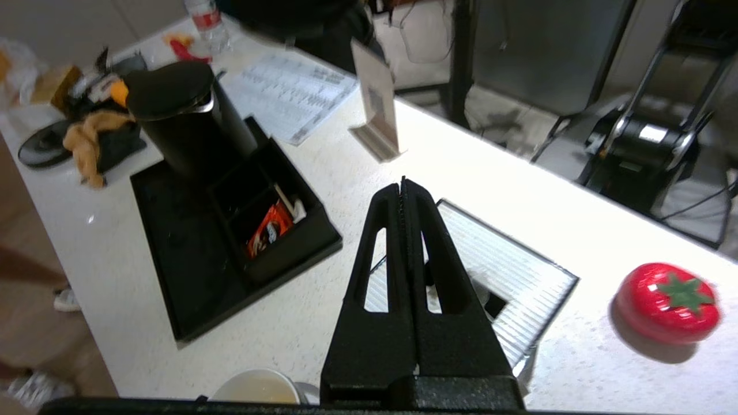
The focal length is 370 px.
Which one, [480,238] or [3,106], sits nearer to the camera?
[480,238]

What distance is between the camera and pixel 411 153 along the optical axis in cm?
60.3

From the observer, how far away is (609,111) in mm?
1317

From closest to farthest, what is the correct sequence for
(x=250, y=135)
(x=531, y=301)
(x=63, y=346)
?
(x=531, y=301) → (x=250, y=135) → (x=63, y=346)

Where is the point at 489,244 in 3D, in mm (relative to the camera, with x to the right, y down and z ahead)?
(99, 31, 312)

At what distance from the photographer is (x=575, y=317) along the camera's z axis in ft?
1.340

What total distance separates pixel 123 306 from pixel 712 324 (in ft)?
2.244

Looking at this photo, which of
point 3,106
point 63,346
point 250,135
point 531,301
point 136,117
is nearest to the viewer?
point 531,301

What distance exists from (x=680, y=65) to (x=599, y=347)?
4.036ft

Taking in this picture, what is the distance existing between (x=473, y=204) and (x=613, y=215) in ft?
0.574

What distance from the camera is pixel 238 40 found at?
3.191 ft

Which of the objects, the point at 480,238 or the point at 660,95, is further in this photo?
the point at 660,95

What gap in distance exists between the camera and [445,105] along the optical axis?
1743 mm

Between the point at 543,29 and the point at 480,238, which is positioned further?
the point at 543,29

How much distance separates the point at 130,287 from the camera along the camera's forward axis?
20.99 inches

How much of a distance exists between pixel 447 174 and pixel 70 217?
660mm

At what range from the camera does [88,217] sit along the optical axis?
25.26 inches

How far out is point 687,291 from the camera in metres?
0.343

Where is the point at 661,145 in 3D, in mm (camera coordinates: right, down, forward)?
(752, -160, 954)

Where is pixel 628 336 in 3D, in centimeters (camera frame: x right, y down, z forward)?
(27.0, 13.7, 38.7)

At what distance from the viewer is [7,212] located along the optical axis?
2.054m

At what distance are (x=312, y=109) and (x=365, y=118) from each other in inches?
4.46

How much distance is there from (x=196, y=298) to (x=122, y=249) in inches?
7.27
